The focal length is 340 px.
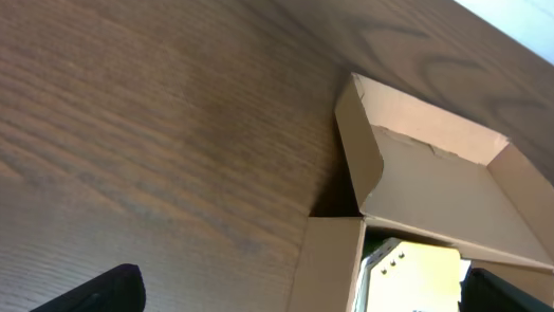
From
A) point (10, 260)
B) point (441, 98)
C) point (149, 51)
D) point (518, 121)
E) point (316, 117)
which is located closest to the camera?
point (10, 260)

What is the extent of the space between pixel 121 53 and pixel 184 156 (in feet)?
0.32

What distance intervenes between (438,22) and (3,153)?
0.44m

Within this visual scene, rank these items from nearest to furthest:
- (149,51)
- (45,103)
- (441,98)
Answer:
1. (45,103)
2. (149,51)
3. (441,98)

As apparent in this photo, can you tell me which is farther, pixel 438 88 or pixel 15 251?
pixel 438 88

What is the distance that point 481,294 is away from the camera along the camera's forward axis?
0.268 ft

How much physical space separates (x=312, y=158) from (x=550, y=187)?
22.0cm

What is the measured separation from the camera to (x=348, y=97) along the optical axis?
30.6 centimetres

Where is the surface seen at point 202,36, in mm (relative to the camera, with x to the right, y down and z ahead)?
(-65, -105, 311)

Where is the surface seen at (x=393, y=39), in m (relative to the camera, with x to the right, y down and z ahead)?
(0.129, -0.128, 0.371)

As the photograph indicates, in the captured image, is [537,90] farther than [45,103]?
Yes

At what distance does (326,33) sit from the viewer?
348 mm

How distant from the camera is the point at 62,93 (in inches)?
10.76

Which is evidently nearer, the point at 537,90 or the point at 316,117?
the point at 316,117

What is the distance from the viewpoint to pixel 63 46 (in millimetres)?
279

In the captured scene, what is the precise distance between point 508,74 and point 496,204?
21.3cm

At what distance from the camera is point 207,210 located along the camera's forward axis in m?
0.29

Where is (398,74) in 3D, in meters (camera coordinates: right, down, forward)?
(0.132, -0.088, 0.367)

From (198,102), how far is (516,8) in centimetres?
38.4

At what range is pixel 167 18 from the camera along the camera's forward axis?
0.30 m

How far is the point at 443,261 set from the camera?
236 mm

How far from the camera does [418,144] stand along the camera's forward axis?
33.9cm

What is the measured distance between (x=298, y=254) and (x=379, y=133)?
0.14 metres
